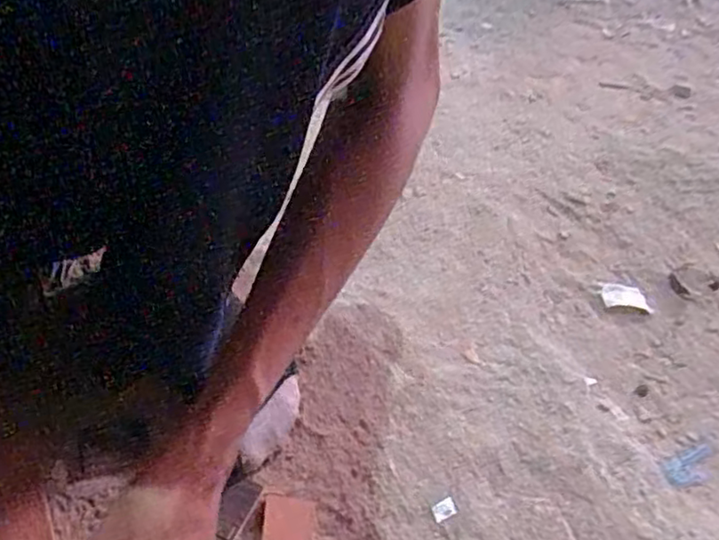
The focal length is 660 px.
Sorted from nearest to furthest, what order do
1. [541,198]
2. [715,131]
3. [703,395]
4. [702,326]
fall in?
1. [703,395]
2. [702,326]
3. [541,198]
4. [715,131]

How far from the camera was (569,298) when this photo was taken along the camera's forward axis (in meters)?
0.680

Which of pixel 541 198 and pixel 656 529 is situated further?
pixel 541 198

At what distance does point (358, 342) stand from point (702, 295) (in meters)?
0.379

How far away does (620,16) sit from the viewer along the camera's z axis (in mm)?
1241

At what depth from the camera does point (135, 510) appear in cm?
32.4

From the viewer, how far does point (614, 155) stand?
2.921ft

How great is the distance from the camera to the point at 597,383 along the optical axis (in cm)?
59.9

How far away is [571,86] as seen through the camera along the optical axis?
0.996m

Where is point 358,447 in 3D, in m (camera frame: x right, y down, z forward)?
(-0.001, 0.136, 0.503)

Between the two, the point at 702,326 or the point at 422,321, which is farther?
the point at 702,326

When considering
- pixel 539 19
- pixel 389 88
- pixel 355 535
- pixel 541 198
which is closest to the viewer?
pixel 389 88

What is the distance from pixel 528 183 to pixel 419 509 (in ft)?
1.474

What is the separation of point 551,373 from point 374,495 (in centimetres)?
20.7

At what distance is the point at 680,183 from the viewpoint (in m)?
0.867

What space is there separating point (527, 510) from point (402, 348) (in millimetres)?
167

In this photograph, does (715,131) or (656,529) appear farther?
(715,131)

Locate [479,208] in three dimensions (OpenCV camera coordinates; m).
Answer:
(0.127, -0.065, 0.745)

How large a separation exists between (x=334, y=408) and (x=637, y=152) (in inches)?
23.33

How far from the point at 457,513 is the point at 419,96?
0.285 metres

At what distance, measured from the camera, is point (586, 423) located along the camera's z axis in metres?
0.555

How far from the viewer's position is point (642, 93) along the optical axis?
1.007 meters

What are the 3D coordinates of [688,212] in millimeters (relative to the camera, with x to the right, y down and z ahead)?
(379, -65, 830)
